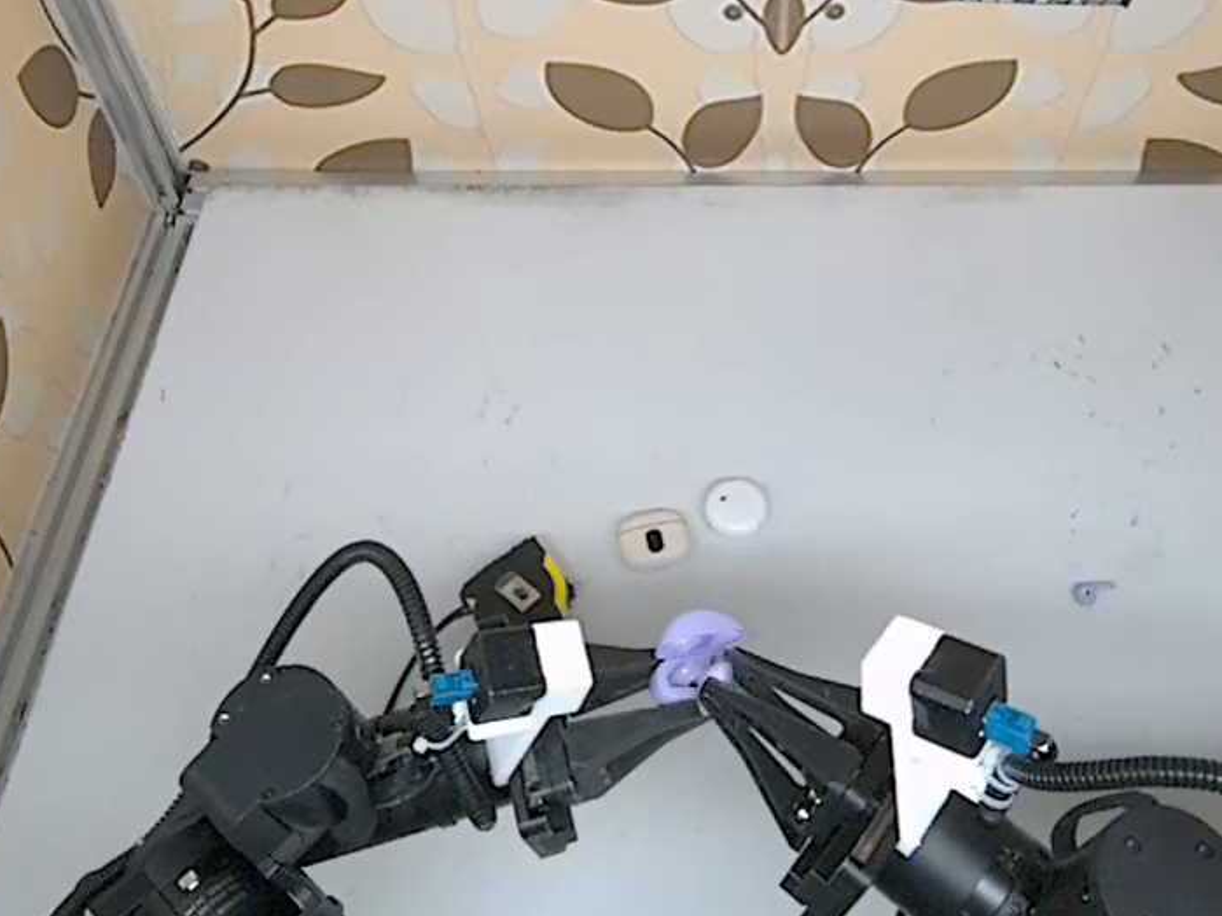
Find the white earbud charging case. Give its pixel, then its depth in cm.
(736, 506), 98.4 cm
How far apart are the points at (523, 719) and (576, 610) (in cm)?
41.0
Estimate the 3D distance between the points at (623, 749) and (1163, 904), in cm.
24.3
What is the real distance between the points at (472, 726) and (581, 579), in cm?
42.7
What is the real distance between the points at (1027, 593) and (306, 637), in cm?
55.4
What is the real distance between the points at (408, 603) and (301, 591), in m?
0.093
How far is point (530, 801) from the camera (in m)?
0.569
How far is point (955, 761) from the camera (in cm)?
47.0
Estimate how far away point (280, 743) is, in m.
0.526
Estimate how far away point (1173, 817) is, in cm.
46.1
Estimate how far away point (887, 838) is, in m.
0.505
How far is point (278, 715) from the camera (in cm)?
53.3
